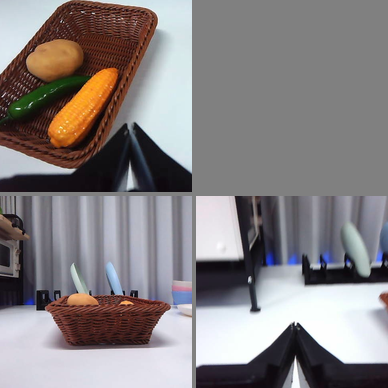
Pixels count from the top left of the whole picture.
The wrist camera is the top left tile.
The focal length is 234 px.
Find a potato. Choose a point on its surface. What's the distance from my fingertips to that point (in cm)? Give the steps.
Where the fingertips would meet: at (132, 140), depth: about 12.3 cm
Potato: at (54, 59), depth: about 35.8 cm
Ahead = object depth - fingertip depth = 35.8 - 12.3 = 23.5 cm
Right of the fingertips: about -11.6 cm
Down from the fingertips: about -6.8 cm
Total distance = sqrt(ahead^2 + right^2 + down^2) = sqrt(23.5^2 + (-11.6)^2 + (-6.8)^2) = 27.1 cm
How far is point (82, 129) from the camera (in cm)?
30.5
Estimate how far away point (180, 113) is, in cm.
36.3
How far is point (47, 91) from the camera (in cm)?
35.4
